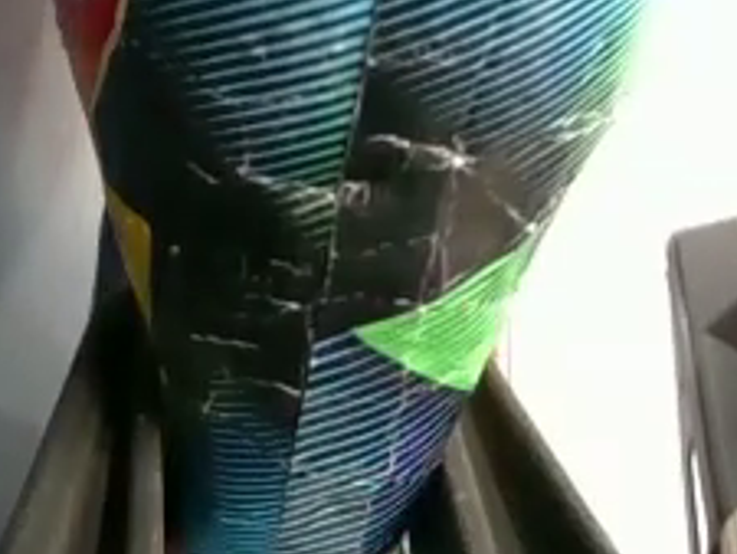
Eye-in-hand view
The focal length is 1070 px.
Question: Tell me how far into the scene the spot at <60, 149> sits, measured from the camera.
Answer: 30 cm.

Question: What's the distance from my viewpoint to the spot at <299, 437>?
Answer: 8 cm.

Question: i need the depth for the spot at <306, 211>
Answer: 7 cm.

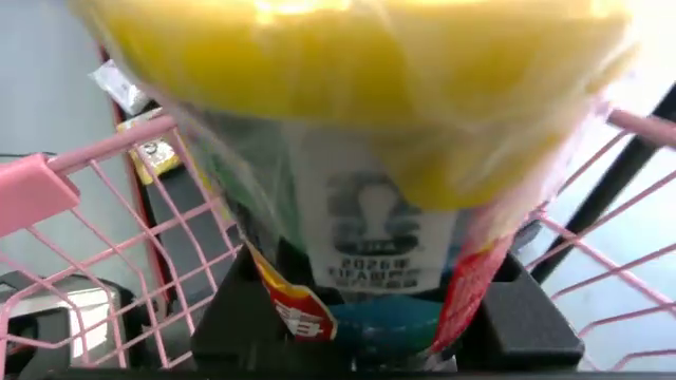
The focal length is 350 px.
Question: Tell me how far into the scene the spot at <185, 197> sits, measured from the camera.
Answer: 40 cm.

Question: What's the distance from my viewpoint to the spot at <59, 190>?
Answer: 17 cm.

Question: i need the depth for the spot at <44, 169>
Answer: 16 cm.

